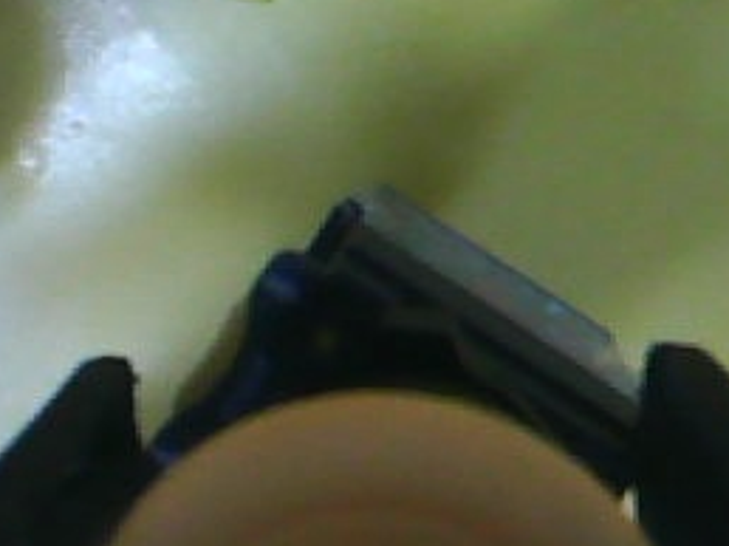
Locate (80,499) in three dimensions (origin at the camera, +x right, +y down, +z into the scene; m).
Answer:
(-0.018, 0.014, 0.093)

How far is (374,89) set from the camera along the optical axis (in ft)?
0.584

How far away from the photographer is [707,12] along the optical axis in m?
0.177

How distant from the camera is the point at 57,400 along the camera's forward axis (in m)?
0.106

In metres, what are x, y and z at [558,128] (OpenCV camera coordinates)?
(0.025, -0.019, 0.180)

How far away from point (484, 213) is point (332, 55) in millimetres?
29

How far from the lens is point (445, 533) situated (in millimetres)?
76

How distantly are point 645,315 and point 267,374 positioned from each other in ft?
0.282

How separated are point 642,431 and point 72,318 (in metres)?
0.096

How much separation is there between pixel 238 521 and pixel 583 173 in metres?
0.105

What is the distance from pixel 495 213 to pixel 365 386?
79 mm

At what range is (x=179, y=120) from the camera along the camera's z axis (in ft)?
0.583

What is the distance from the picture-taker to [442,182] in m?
0.181

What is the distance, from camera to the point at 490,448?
0.271ft

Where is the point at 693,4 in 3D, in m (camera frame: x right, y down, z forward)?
(0.043, -0.035, 0.177)

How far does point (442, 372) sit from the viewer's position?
10.7 centimetres

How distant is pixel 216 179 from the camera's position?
0.180 m
